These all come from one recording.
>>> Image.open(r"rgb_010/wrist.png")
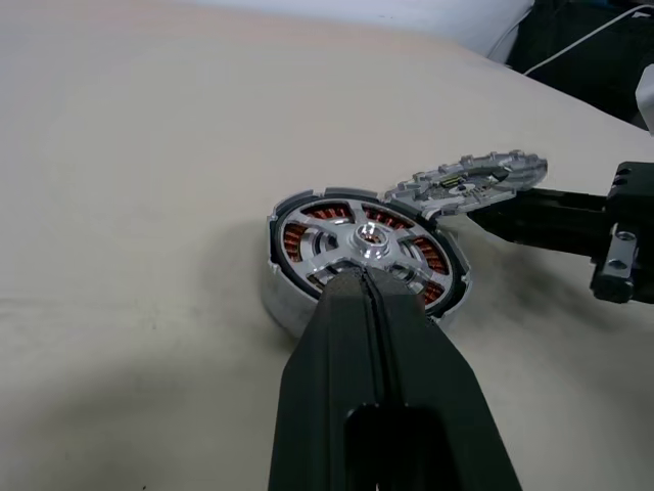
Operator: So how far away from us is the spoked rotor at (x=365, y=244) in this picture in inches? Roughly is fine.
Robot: ~7 inches.
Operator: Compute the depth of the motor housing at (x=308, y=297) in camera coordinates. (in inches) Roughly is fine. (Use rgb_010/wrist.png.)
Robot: ~6 inches.
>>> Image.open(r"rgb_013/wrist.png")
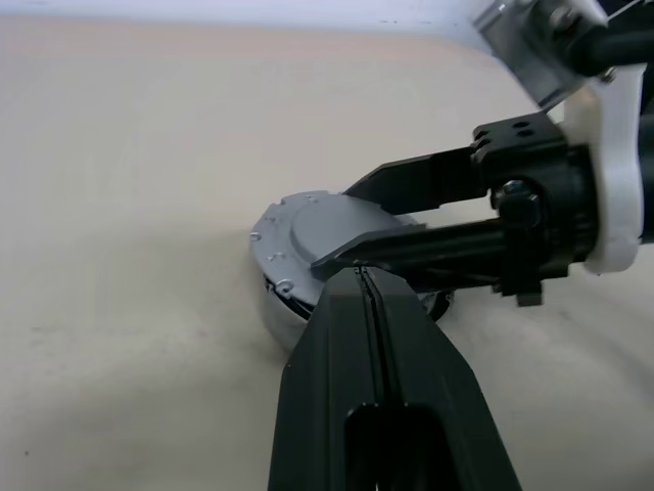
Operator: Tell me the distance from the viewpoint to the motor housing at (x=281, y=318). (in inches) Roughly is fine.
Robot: ~7 inches.
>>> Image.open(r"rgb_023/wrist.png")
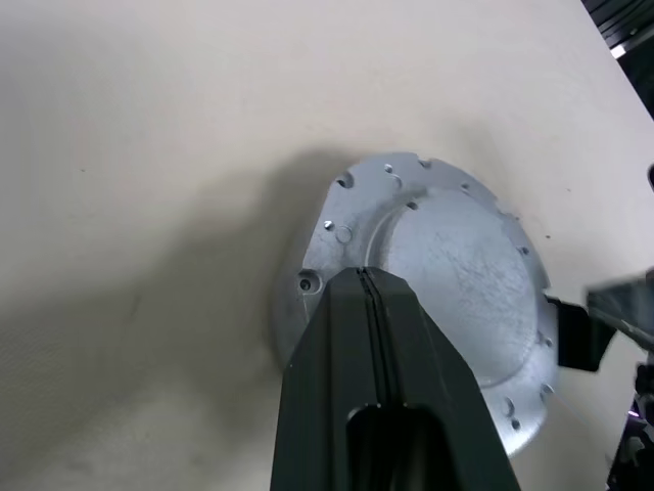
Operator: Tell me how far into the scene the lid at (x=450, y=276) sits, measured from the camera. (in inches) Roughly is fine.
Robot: ~5 inches.
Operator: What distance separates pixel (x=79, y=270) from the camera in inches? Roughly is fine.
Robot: ~4 inches.
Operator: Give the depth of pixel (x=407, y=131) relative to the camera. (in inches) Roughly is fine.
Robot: ~7 inches.
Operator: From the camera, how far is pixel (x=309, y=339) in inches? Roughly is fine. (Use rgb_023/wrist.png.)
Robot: ~3 inches.
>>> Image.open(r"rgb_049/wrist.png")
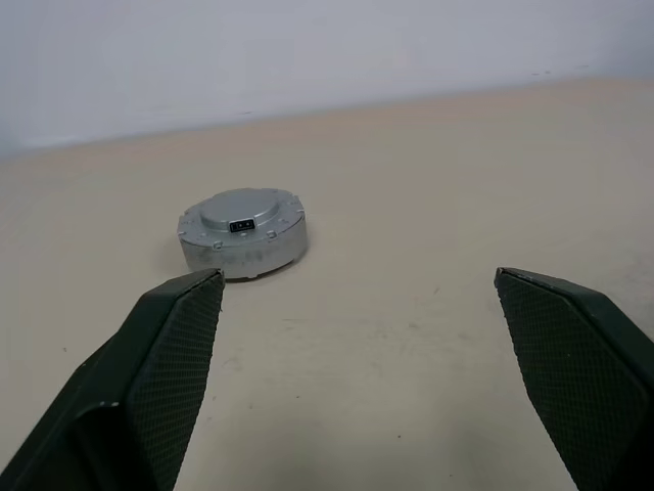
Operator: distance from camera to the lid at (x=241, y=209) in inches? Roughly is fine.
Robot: ~10 inches.
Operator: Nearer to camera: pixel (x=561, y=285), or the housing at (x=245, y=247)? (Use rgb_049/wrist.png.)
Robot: Pixel (x=561, y=285).
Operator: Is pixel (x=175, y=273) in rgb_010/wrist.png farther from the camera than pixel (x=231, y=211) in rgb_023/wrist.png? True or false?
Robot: True.
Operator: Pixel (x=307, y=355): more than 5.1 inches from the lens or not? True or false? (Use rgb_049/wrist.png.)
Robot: True.
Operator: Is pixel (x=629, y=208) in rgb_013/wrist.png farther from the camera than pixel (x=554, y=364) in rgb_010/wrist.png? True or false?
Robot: False.
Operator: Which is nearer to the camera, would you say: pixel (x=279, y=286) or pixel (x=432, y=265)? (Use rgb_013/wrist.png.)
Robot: Pixel (x=432, y=265).
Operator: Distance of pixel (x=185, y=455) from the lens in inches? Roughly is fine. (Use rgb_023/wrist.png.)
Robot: ~4 inches.
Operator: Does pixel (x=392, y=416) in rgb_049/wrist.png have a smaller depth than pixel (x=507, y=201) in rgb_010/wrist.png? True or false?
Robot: True.
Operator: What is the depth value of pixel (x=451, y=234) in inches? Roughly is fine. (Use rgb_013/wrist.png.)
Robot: ~5 inches.
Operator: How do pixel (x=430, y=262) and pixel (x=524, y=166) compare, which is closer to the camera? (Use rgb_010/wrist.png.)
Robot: Pixel (x=430, y=262).
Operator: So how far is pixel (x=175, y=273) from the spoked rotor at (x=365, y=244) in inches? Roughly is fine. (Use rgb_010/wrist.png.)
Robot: ~3 inches.
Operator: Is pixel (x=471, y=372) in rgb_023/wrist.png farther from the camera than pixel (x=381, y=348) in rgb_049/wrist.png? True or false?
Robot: False.
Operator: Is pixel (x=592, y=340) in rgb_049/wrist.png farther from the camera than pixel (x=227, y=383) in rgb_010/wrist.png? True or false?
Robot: False.
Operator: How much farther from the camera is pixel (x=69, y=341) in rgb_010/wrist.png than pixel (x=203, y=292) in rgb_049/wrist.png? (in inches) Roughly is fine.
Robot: 2 inches.
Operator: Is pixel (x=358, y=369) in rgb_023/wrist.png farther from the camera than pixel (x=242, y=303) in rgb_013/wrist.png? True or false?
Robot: False.
